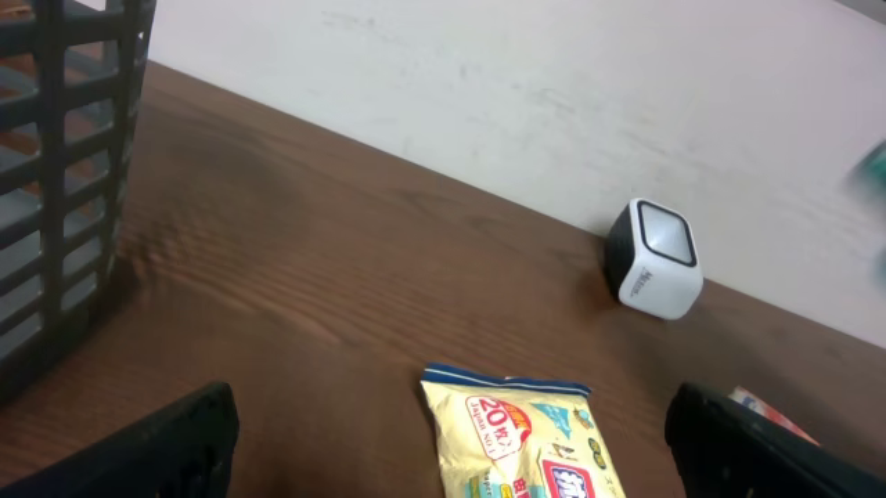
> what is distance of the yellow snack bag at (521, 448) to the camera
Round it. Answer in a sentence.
It's 10 in away.
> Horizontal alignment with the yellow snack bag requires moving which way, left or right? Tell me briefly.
Right, I think.
